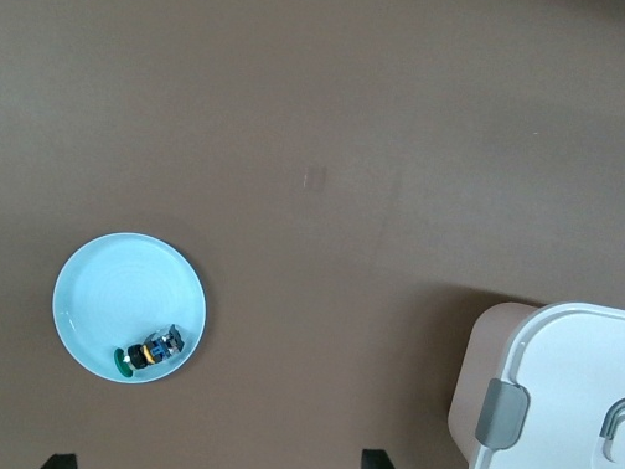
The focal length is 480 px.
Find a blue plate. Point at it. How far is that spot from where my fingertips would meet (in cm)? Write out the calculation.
Where the fingertips would meet: at (223, 461), depth ≈ 16.4 cm
Blue plate: at (127, 285), depth ≈ 59.4 cm
Forward = object depth − fingertip depth = 59.4 − 16.4 = 43.0 cm
Right of the fingertips ≈ -14.6 cm
Down from the fingertips ≈ -5.4 cm
Total distance = √(forward² + right² + down²) = √(43.0² + (-14.6)² + (-5.4)²) = 45.7 cm
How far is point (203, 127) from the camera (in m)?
0.568
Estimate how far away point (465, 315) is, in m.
0.594
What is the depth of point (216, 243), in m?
0.587
